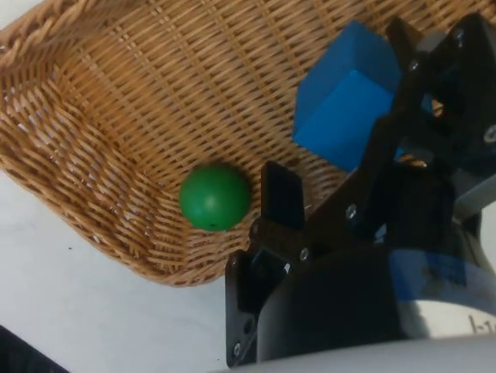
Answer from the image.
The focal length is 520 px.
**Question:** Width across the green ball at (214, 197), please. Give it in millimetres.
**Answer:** 45 millimetres.

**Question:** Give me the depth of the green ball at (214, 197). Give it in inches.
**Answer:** 12.3 inches.

